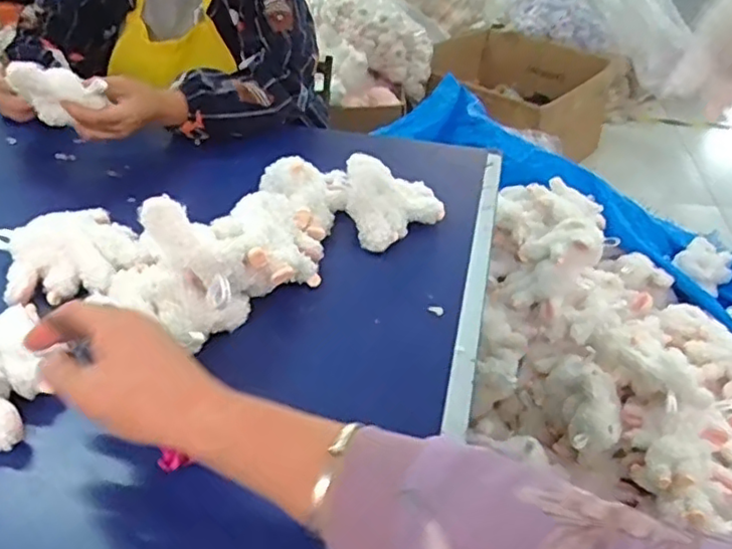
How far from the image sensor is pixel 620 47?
2212mm

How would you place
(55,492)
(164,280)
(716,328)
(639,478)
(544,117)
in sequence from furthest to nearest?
1. (544,117)
2. (716,328)
3. (639,478)
4. (164,280)
5. (55,492)

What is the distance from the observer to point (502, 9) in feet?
6.873

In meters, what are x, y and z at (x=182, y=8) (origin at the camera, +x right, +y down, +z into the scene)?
(-0.277, -0.401, 0.978)

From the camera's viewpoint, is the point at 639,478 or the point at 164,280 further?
the point at 639,478

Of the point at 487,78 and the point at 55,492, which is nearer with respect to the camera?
the point at 55,492

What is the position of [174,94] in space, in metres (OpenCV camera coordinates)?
(-0.240, -0.226, 0.811)

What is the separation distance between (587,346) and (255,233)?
571 mm

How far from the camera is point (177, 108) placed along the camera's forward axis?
2.650 feet

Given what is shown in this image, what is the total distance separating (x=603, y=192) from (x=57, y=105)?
0.929 metres

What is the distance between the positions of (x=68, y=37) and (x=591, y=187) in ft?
3.054

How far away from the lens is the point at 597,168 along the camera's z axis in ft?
7.161

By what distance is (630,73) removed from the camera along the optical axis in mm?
2231

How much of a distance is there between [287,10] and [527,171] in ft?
1.855

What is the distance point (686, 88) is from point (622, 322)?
64.5 cm

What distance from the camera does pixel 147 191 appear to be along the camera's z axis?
802 millimetres

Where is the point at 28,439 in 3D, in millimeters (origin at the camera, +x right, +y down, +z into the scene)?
(-244, 120, 469)

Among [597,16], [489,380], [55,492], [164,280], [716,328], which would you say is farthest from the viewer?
[597,16]

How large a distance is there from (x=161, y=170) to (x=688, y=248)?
0.957 metres

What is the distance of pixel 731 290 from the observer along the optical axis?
122.3 cm

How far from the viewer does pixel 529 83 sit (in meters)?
2.141

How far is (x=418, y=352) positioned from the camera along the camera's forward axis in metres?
0.562

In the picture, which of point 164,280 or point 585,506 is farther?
point 164,280
